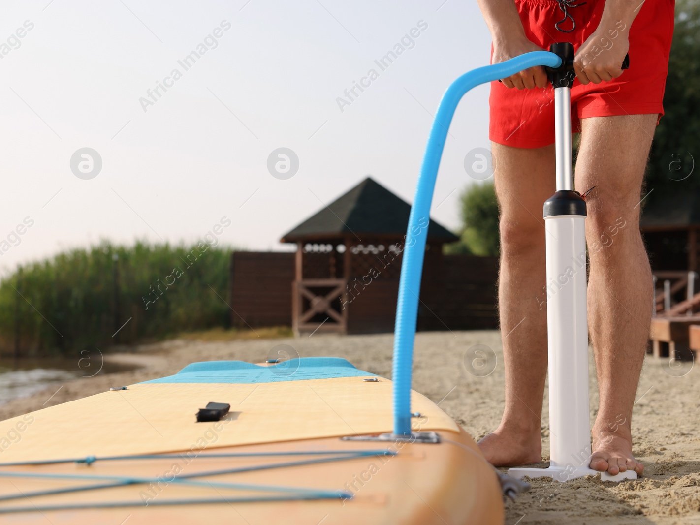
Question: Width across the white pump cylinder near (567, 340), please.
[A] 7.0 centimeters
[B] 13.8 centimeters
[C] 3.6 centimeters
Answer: A

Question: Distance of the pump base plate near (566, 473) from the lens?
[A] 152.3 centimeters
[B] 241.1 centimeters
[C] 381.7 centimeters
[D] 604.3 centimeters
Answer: A

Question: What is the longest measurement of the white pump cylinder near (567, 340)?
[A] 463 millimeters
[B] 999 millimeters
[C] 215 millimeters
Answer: A

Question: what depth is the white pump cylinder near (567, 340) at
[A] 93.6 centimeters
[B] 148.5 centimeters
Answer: B

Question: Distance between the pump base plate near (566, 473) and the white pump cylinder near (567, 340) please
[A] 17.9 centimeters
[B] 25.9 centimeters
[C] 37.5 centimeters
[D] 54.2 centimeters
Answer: B

